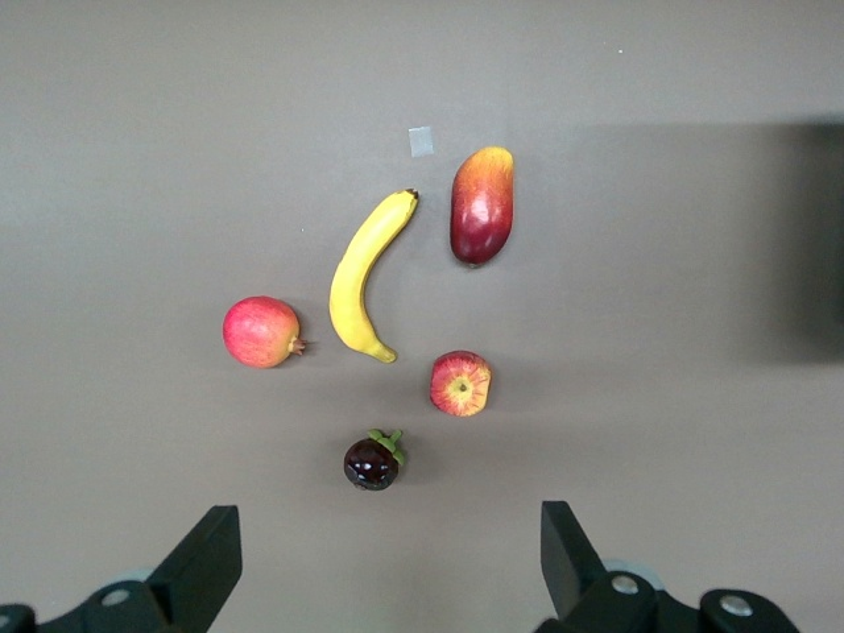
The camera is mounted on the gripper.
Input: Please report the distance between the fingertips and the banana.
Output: 0.405 m
